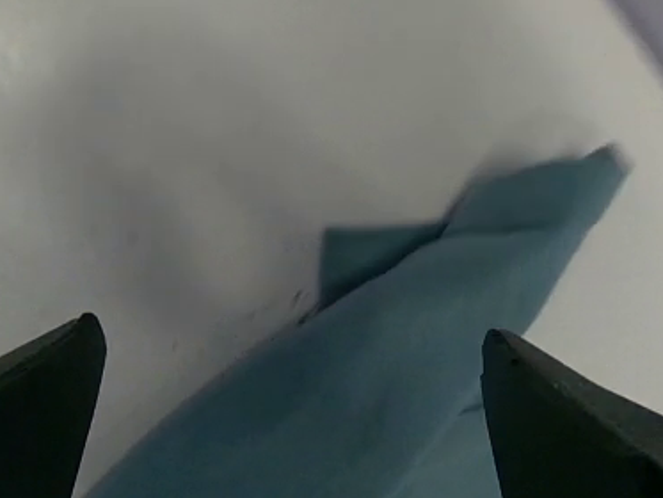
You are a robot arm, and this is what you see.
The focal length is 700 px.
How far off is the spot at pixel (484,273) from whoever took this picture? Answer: 290 mm or so.
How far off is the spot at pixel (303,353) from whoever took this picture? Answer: 274 mm or so.
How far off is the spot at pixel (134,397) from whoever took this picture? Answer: 256 mm or so.
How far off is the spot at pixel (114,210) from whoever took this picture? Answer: 244 mm or so.
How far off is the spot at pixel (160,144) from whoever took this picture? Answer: 248 mm or so.
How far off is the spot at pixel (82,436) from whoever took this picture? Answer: 136 mm or so.
